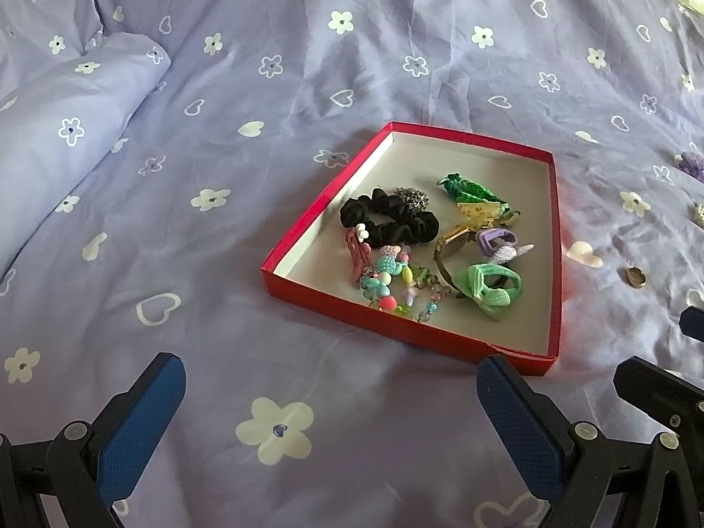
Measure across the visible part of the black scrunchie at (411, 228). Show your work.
Actual size ~ 7.7 cm
Edges: (345, 203), (427, 242)
Apparent size = sqrt((427 - 345)**2 + (242 - 203)**2) = 91 px
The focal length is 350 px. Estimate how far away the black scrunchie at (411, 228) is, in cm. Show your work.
Depth = focal length * actual size / apparent size = 350 * 7.7 / 91 = 29.6 cm
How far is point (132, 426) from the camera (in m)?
0.070
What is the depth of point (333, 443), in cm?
17.0
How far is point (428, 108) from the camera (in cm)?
45.8
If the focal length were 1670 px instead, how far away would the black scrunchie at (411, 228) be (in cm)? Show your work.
Depth = focal length * actual size / apparent size = 1670 * 7.7 / 91 = 141.3 cm
